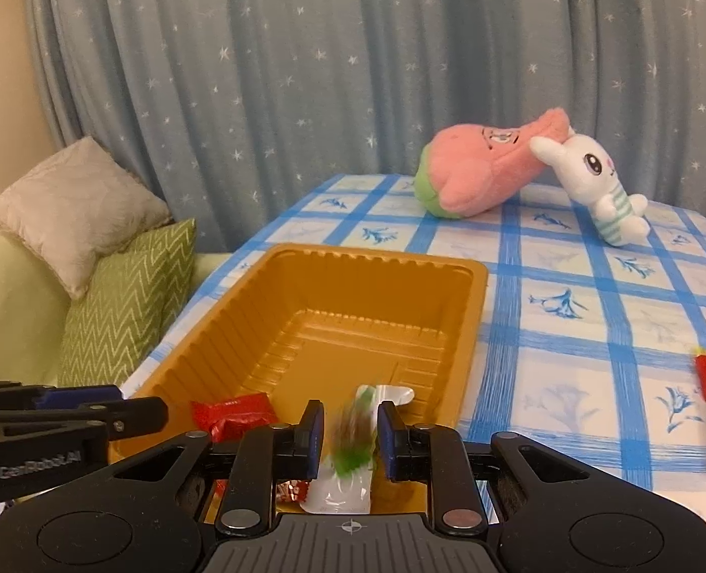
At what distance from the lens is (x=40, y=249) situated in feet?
2.37

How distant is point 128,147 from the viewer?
966 millimetres

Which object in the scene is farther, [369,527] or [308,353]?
[308,353]

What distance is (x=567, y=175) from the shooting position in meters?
0.40

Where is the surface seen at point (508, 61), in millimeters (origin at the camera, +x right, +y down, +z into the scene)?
(293, -436, 585)

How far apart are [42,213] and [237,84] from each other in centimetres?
60.6

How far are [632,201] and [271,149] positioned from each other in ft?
2.46

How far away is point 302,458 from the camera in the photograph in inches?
3.34

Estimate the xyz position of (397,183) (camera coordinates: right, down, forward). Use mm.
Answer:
(83, -194, 689)

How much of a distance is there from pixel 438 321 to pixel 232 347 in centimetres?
18.4

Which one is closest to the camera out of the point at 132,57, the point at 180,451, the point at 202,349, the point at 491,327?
the point at 180,451

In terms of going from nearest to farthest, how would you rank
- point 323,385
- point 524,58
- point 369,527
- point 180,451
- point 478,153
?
1. point 369,527
2. point 180,451
3. point 323,385
4. point 478,153
5. point 524,58

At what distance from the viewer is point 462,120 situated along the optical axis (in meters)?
0.70

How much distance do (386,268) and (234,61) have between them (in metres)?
0.68

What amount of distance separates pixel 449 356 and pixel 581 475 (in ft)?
0.67

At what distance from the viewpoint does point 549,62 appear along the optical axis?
0.49 metres

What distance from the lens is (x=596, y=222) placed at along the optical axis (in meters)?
0.42

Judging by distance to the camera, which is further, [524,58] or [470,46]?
[470,46]

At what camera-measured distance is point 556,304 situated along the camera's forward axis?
1.128ft

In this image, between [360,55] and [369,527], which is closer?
[369,527]

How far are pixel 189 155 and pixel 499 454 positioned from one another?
1.07 meters

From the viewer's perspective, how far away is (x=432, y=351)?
0.32m

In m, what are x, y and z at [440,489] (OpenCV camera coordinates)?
(0.017, 0.039, 0.064)
